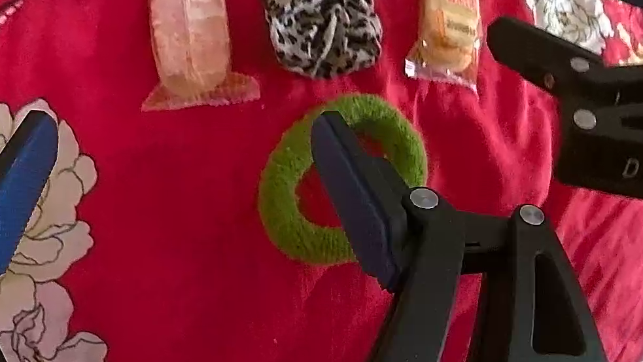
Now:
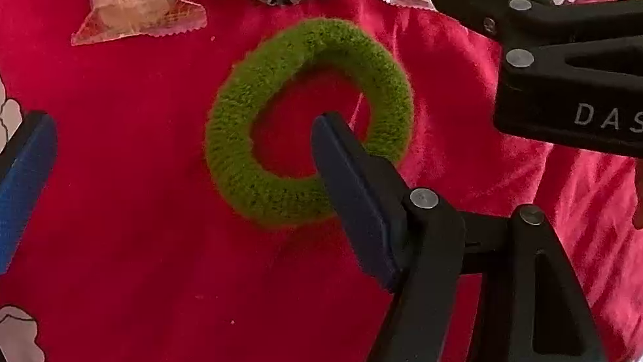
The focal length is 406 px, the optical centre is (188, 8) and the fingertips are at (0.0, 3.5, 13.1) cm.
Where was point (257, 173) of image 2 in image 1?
[302, 224]
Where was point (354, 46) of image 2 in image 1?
[383, 119]
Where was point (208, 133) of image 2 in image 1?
[261, 191]
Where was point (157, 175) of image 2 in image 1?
[216, 223]
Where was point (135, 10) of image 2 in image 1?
[199, 83]
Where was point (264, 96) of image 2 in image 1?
[308, 160]
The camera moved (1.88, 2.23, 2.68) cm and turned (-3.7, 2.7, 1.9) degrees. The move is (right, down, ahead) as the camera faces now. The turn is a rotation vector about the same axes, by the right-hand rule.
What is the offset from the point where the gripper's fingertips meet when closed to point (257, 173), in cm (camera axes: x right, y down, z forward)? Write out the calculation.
Same point in image 1: (302, 224)
Lens distortion: too large to triangulate
Estimated depth ≈ 12.0 cm
Right of the camera ≈ 2.2 cm
Down from the camera ≈ 5.2 cm
From the fingertips = (right, down, depth) - fingertips = (2.2, 5.2, 12.0) - (0.0, 3.5, 13.1) = (2.2, 1.7, -1.1) cm
Between the fingers? maybe
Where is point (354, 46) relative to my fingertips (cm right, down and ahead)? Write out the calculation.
Same point in image 1: (383, 119)
Lens distortion: too large to triangulate
Estimated depth ≈ 14.6 cm
Right of the camera ≈ 6.4 cm
Down from the camera ≈ 1.4 cm
From the fingertips = (right, down, depth) - fingertips = (6.4, 1.4, 14.6) - (0.0, 3.5, 13.1) = (6.4, -2.1, 1.5) cm
Between the fingers? no
